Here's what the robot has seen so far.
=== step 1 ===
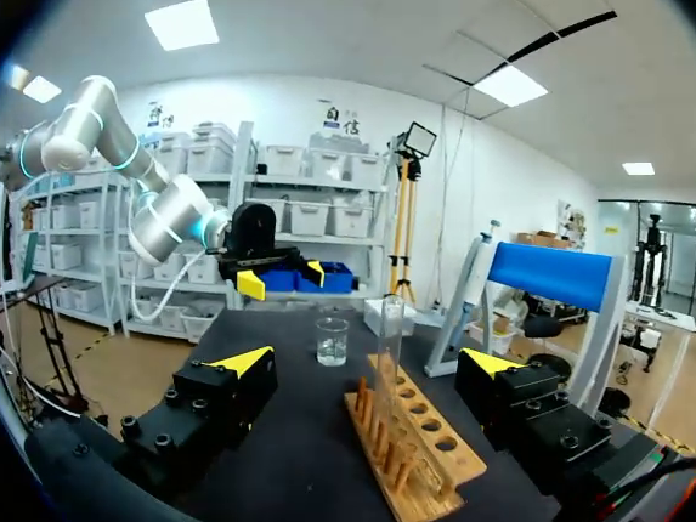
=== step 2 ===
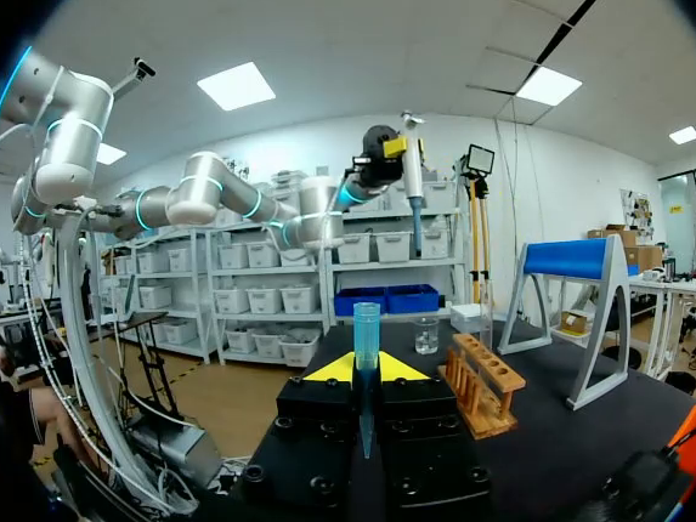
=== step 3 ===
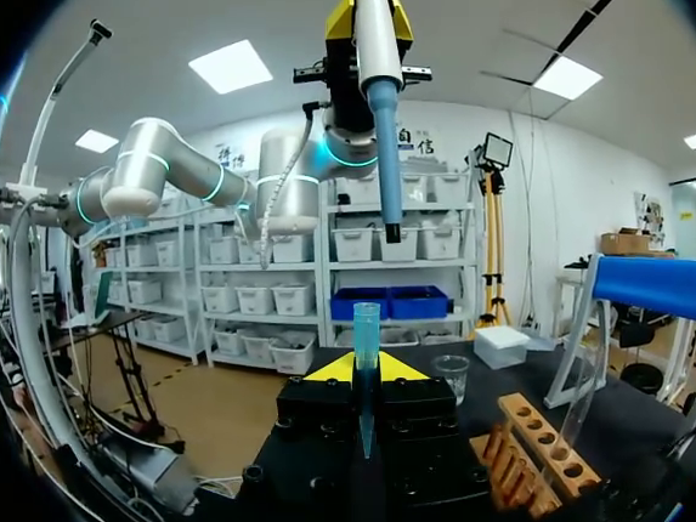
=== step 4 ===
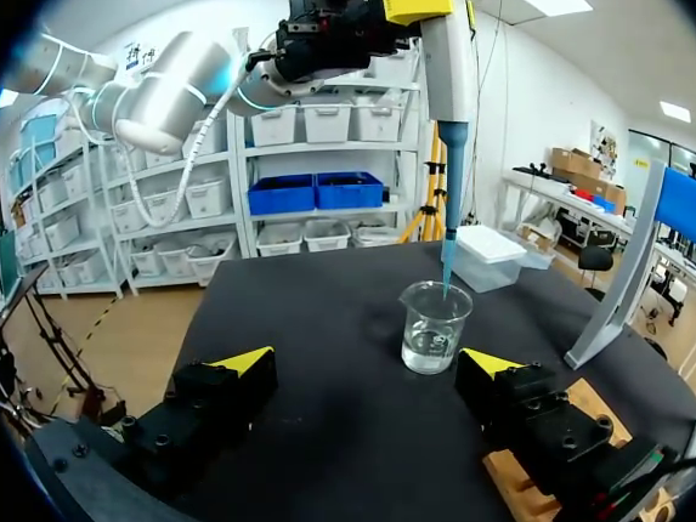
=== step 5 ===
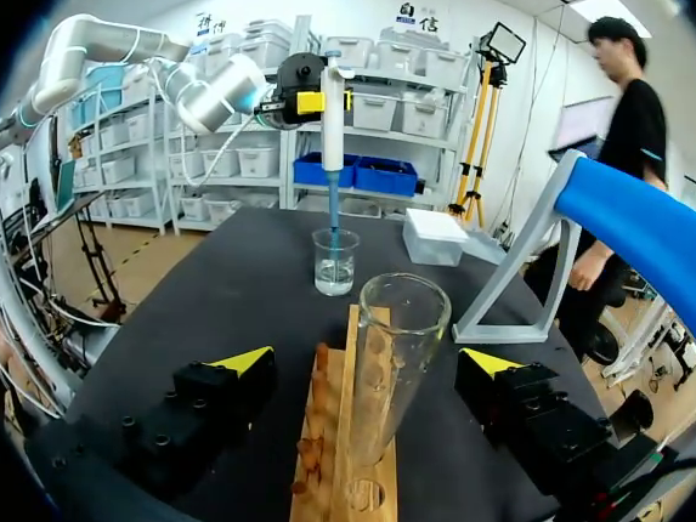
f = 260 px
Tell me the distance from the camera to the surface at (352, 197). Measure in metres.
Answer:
about 2.14 metres
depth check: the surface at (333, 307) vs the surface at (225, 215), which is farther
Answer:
the surface at (225, 215)
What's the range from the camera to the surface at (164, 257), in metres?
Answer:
about 1.74 metres
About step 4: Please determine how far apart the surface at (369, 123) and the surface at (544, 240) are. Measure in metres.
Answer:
about 1.61 metres
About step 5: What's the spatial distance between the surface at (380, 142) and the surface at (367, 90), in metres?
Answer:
about 0.49 metres
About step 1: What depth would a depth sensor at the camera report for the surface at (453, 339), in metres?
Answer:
about 0.39 metres
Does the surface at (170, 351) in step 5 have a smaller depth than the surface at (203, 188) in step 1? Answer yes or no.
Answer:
yes
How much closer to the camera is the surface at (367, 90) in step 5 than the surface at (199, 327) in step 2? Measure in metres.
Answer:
0.55 metres
